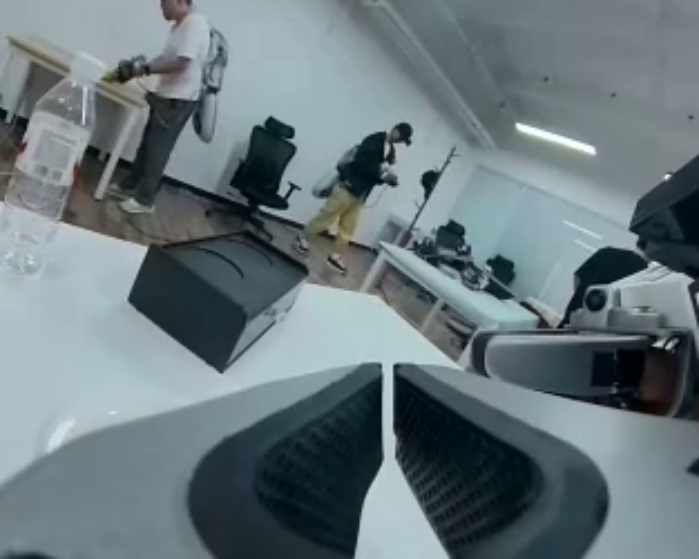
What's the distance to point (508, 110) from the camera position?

415 centimeters

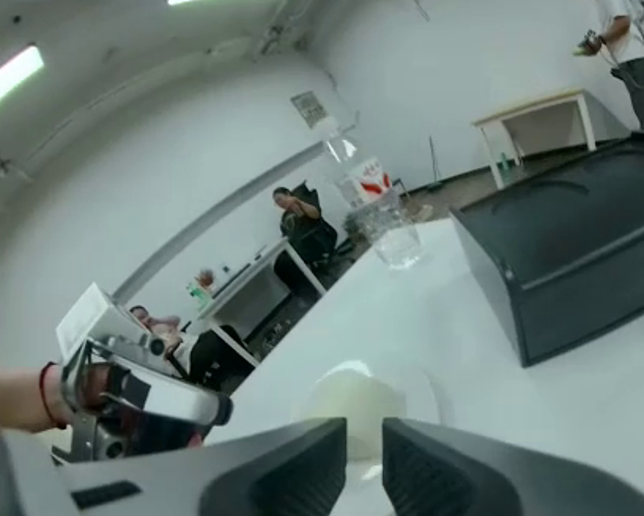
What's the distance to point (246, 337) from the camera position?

271 centimeters

